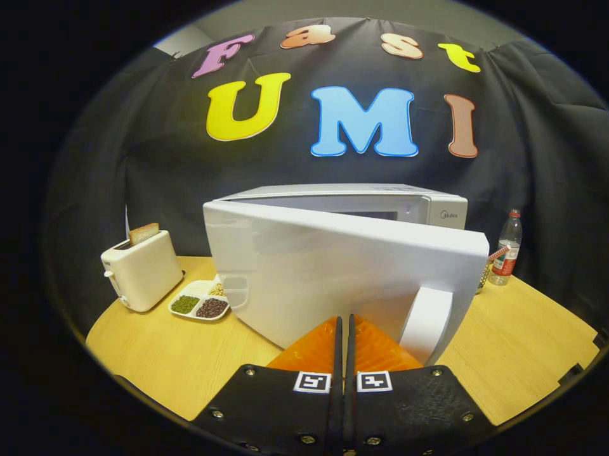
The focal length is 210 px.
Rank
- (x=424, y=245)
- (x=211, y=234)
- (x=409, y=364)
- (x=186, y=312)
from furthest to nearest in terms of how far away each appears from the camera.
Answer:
(x=186, y=312) > (x=211, y=234) > (x=424, y=245) > (x=409, y=364)

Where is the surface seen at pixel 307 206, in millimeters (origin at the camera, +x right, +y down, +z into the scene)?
(3, -32, 264)

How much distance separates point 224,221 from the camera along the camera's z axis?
8.85 inches

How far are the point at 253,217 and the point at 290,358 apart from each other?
0.440 feet

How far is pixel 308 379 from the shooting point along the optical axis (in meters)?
0.063

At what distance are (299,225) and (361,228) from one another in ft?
0.156

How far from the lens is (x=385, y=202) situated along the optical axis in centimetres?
26.0

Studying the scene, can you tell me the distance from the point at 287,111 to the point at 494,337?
833mm

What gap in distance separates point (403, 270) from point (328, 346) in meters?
0.068

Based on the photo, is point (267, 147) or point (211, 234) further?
point (267, 147)

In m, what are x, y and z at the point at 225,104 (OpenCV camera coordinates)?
(-0.308, -0.490, 0.563)

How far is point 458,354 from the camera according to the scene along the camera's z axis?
0.610 ft

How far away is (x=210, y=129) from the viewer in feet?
1.926

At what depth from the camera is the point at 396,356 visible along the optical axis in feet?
0.255

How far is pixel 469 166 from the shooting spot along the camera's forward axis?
0.523 m

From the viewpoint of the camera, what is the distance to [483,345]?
0.182m

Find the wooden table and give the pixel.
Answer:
(521, 354)
